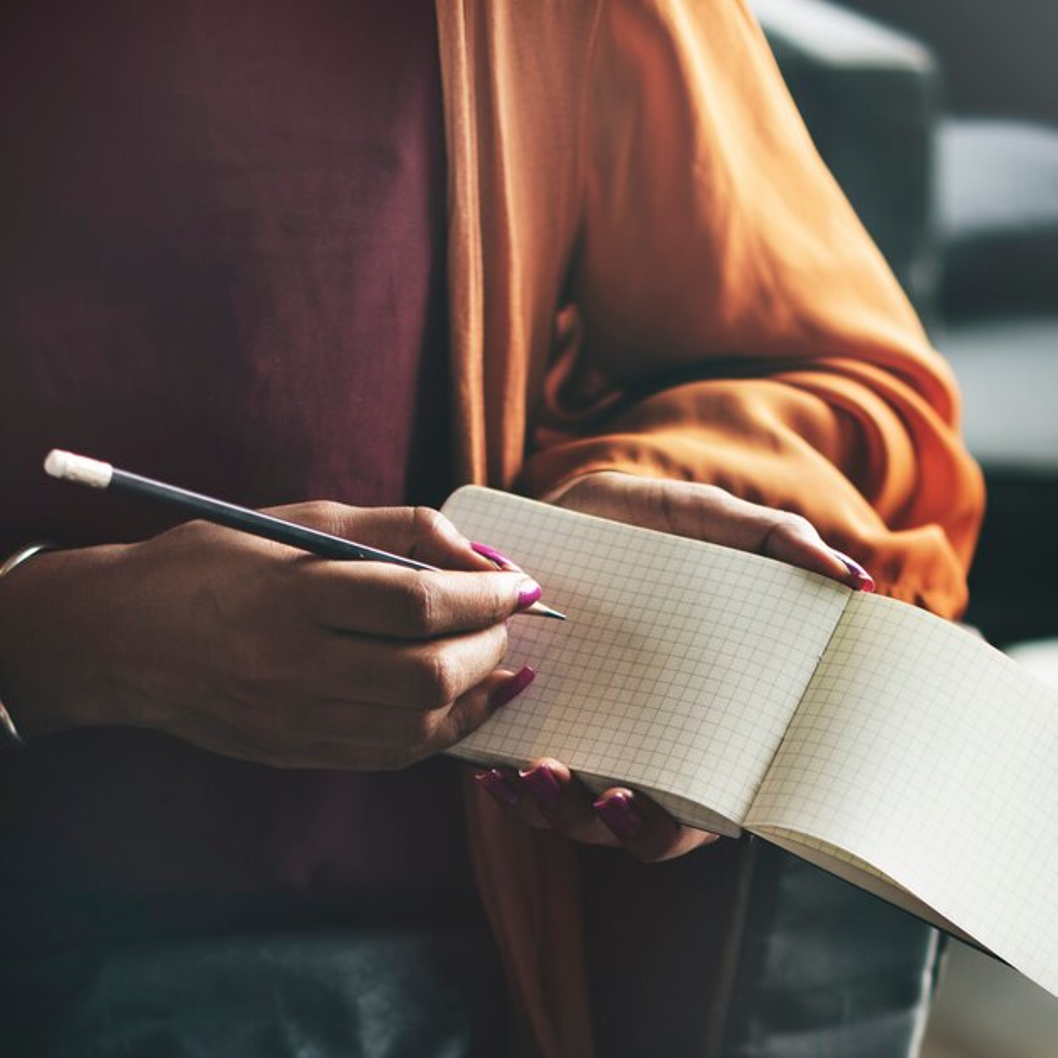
How much more distant from the viewpoint is point column 825, row 369 than the pencil eraser located at column 78, row 469? -> ~0.261 metres
The pencil located at column 232, row 514 — depth? -> ~0.668 metres
If I'm looking through this camera, how far away is the open notebook page located at column 651, row 656? -> ~0.732 metres
Estimate depth: point column 149, row 305. -> ~0.766 metres
How far away from the viewer does point column 2, row 269 sit? -> ~0.745 metres
